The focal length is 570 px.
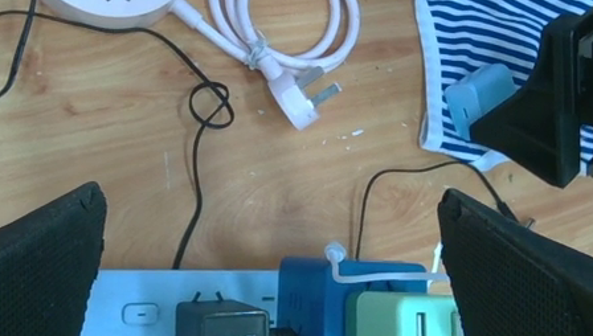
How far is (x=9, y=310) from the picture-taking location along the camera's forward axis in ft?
0.32

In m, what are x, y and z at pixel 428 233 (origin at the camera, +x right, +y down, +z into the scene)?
(0.091, 0.045, 0.407)

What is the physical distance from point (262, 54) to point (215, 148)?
65 mm

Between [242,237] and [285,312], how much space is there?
5.8 cm

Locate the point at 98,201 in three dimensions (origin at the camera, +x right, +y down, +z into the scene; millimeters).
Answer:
(-52, 9, 149)

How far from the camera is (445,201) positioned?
0.15m

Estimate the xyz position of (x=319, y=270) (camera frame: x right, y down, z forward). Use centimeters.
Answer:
(1.1, 5.0, 28.7)

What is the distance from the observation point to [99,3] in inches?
11.98

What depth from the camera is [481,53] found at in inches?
16.85

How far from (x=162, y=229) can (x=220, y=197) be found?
40 mm

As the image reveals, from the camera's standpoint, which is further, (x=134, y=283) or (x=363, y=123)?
(x=363, y=123)

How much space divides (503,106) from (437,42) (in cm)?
8.4

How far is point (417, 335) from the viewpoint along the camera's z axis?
24.3cm

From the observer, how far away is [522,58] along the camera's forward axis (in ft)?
1.42

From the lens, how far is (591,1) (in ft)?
1.51

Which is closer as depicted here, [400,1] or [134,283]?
[134,283]

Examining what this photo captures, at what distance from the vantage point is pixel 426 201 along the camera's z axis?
16.11 inches

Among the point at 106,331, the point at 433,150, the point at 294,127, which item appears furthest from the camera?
the point at 433,150

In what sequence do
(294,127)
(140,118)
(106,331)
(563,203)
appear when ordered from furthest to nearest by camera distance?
(563,203) → (294,127) → (140,118) → (106,331)

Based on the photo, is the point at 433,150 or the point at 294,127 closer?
the point at 294,127

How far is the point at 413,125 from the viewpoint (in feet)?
1.35

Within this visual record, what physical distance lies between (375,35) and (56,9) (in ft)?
0.70

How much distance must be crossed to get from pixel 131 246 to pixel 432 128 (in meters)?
0.21
